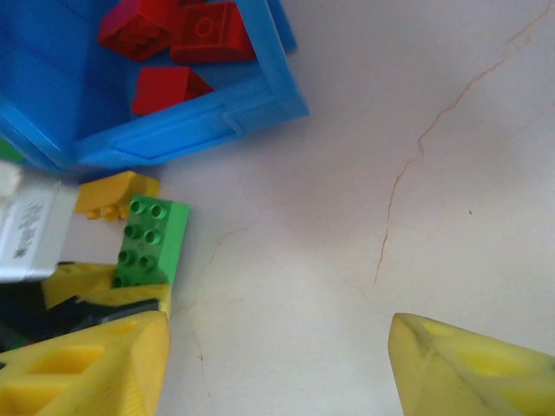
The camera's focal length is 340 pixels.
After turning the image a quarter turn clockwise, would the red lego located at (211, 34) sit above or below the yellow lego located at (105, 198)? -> Below
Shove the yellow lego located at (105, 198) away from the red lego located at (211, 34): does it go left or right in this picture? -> Left
